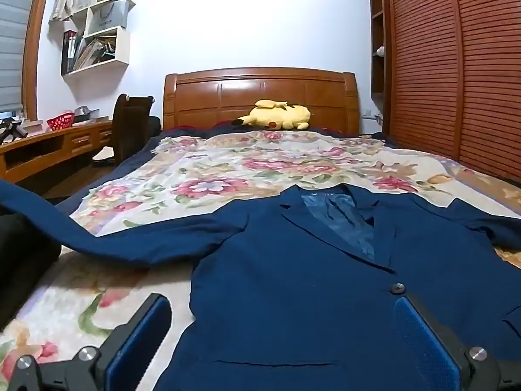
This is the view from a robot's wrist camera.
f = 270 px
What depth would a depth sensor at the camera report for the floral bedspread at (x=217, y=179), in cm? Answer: 77.3
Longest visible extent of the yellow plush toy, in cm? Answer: 40.2
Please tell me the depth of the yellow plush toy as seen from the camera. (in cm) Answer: 160.4
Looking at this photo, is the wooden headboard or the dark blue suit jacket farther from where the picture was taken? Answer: wooden headboard
